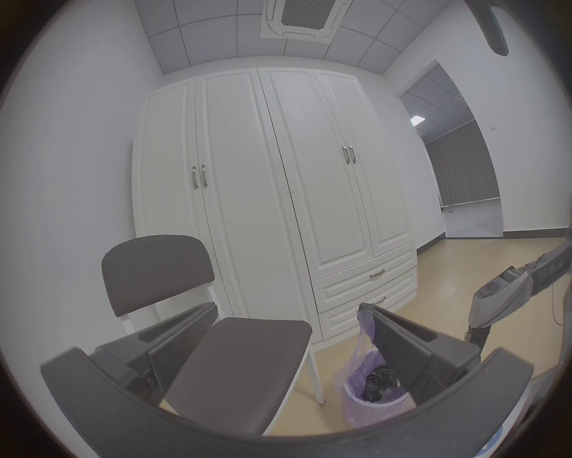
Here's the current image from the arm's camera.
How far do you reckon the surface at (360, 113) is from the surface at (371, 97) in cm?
~145.1 centimetres
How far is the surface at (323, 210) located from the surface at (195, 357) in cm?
~76.8 centimetres
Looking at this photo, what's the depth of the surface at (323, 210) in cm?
~75.5 centimetres
